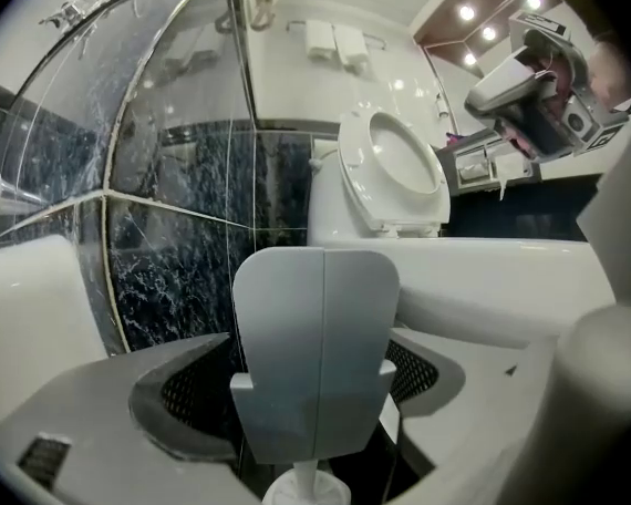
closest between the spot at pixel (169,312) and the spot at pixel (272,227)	spot at pixel (169,312)
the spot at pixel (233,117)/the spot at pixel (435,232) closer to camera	spot at pixel (233,117)
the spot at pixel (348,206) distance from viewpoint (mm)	422
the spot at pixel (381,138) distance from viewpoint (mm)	461
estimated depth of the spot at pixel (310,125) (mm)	609
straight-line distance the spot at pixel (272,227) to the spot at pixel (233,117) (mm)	404
